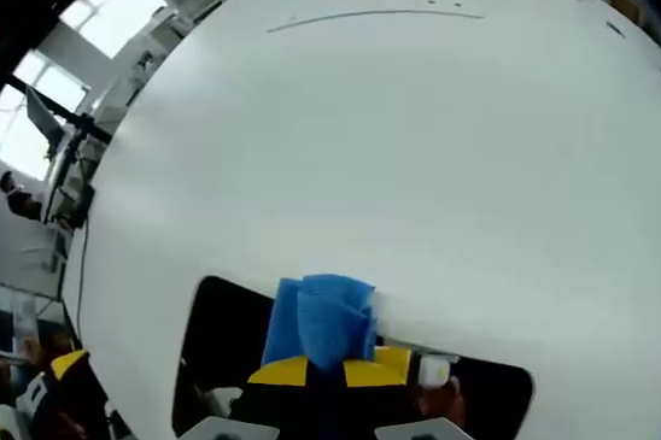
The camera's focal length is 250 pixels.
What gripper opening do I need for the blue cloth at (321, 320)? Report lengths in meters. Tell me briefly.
0.050 m, roughly.

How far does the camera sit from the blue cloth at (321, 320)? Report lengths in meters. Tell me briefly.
I'd say 0.106 m.

